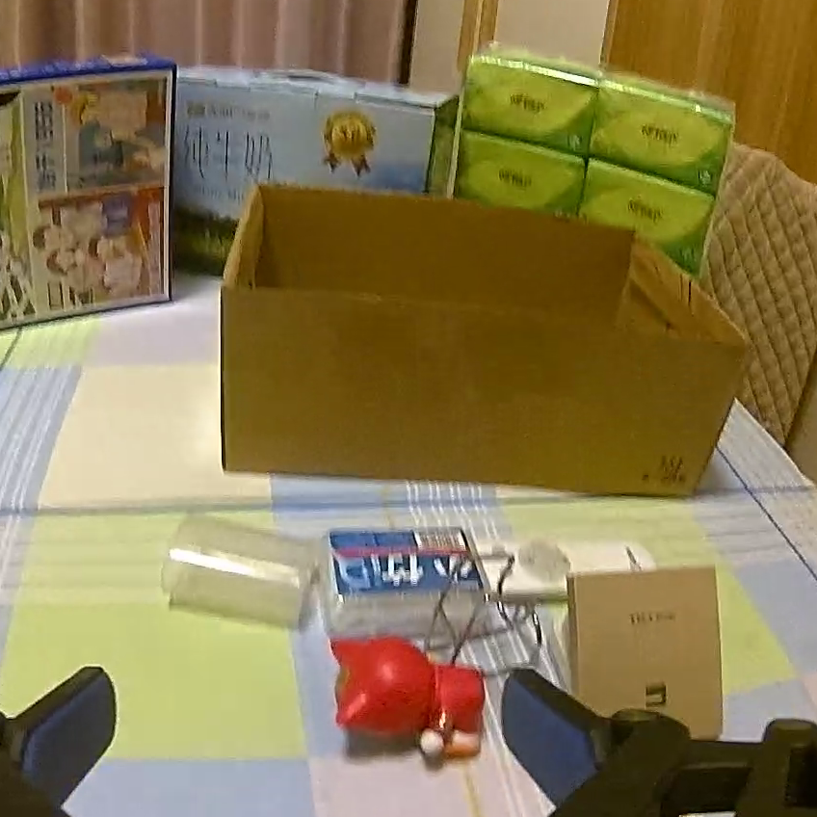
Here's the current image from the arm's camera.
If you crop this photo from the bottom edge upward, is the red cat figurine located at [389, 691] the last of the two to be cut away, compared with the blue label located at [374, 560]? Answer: no
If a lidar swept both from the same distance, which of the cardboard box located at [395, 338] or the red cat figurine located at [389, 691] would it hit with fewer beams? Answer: the red cat figurine
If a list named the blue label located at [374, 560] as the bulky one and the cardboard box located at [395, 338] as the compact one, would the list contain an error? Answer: yes
